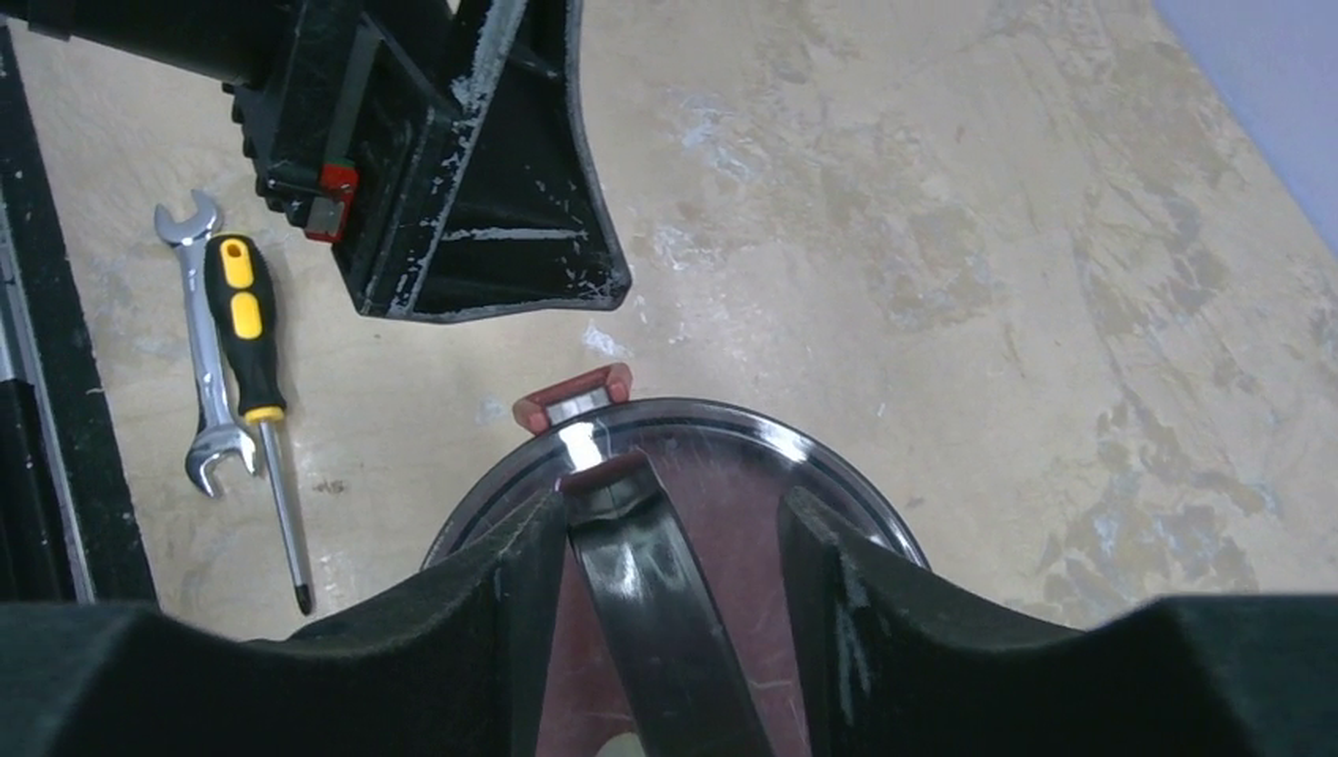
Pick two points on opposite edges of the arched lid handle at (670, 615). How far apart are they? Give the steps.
True size ≈ 2.3 cm
Endpoints: (606, 641), (711, 600)
Size in pixels = √((711 − 606)² + (641 − 600)²) = 113 px
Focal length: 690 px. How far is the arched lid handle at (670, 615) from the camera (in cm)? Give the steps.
Distance from the camera = focal length × true size ÷ size in pixels = 690 × 2.3 ÷ 113 = 14.0 cm
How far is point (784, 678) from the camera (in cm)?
17.2
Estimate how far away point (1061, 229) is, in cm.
42.1
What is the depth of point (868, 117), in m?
0.432
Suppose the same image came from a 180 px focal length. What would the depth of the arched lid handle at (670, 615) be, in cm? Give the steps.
Distance from the camera = focal length × true size ÷ size in pixels = 180 × 2.3 ÷ 113 = 3.7 cm
